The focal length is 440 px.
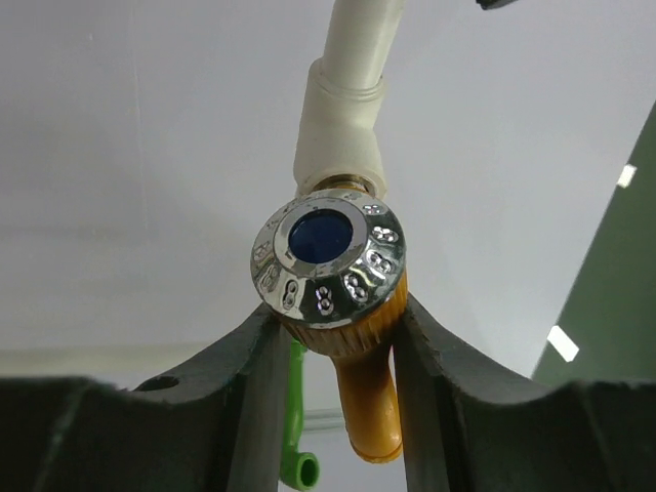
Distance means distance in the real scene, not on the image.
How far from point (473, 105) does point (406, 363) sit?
56.4 centimetres

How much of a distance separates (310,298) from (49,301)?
62.3 cm

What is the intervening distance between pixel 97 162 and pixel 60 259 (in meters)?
0.145

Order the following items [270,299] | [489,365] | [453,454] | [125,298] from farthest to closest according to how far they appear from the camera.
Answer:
[125,298]
[270,299]
[489,365]
[453,454]

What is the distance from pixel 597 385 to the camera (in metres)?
0.033

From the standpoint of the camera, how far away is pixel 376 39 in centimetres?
16.6

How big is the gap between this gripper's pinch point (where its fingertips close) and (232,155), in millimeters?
445

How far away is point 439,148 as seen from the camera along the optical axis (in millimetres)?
601

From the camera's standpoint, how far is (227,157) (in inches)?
21.88

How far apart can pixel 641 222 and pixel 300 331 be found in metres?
1.152

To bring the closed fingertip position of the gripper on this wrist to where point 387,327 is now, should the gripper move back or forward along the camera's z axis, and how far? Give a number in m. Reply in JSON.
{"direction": "back", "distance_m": 0.043}

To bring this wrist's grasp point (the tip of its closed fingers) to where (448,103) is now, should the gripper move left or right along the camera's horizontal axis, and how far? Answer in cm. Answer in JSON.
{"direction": "right", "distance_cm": 15.3}

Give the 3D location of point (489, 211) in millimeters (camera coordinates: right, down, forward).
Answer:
(249, -53, 672)

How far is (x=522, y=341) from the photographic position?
84.7 cm

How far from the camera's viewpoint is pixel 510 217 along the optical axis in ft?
2.245

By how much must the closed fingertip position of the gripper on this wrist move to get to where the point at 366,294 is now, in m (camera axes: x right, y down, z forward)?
(0.004, -0.006, -0.044)

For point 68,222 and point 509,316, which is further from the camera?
point 509,316

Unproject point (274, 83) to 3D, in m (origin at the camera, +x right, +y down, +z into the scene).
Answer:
(-0.063, -0.191, 0.523)

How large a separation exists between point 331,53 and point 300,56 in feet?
1.212

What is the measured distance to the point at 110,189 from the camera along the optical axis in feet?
1.797

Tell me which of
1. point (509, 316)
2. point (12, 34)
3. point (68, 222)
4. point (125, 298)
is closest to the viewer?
point (12, 34)

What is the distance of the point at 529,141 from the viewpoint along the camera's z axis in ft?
2.046

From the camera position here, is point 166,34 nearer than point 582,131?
Yes

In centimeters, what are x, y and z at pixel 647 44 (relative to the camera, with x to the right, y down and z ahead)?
(43.5, -27.4, 58.1)

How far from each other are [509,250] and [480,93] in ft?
0.897

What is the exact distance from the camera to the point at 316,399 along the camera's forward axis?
0.800 metres

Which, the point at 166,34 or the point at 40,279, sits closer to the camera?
the point at 166,34
